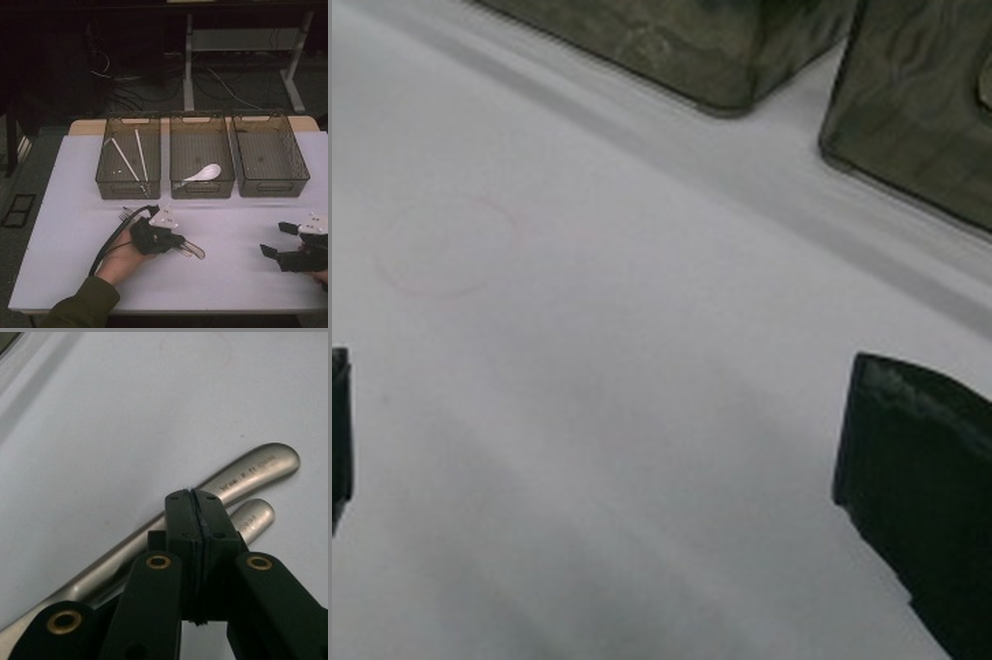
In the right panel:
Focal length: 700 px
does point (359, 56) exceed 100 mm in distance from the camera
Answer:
yes
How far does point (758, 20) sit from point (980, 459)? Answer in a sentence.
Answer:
The direct distance between point (980, 459) and point (758, 20) works out to 161 mm.
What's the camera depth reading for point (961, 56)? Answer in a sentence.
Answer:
The camera sees point (961, 56) at a depth of 178 mm.
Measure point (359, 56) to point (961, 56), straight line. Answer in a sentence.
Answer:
Point (359, 56) and point (961, 56) are 192 mm apart.
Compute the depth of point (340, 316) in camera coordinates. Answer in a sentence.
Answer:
The distance from the camera to point (340, 316) is 164 mm.
